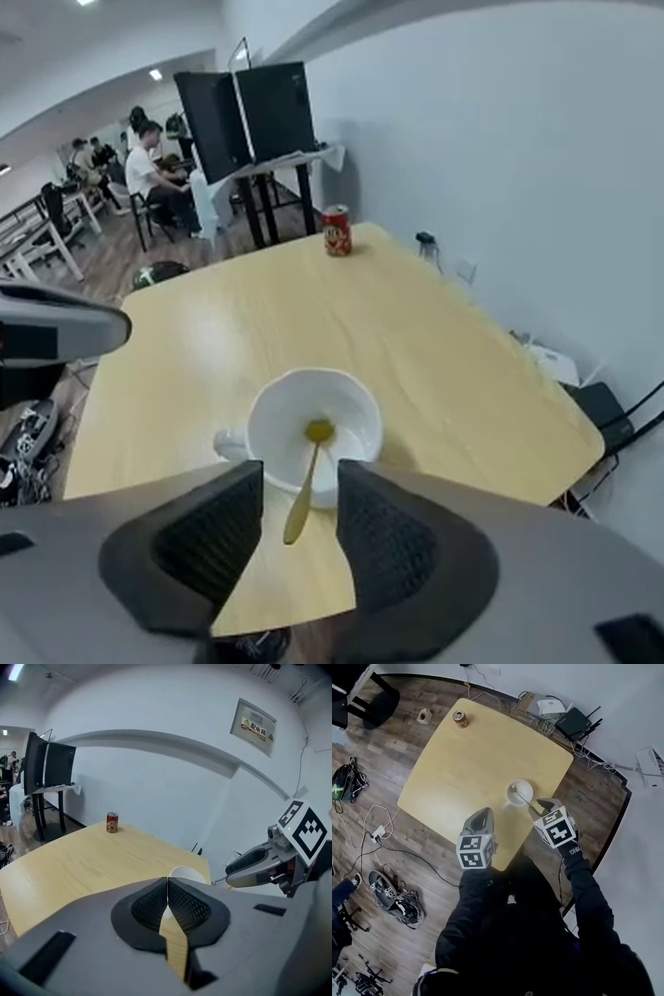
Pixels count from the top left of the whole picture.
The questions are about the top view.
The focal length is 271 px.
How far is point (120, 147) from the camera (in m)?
3.671
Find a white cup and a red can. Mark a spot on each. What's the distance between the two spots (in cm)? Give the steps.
White cup: pixel (354, 412), depth ≈ 21.6 cm
Red can: pixel (338, 231), depth ≈ 47.8 cm
Gap across the image ≈ 24.4 cm
Depth gap = 47.8 - 21.6 = 26.2 cm
Distance = √(gap across the image² + depth gap²) = √(24.4² + 26.2²) = 35.8 cm
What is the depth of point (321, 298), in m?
0.429
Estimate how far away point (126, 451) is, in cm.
27.8
